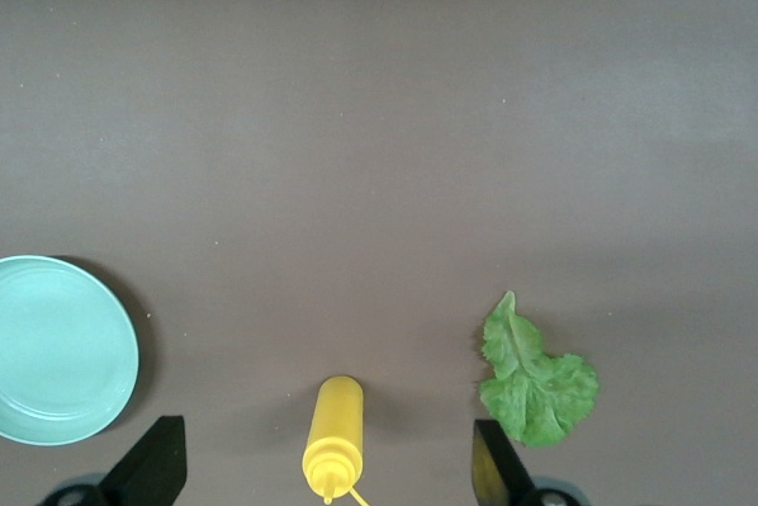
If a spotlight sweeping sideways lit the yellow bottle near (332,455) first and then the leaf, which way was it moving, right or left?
Right.

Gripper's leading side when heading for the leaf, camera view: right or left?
Right.

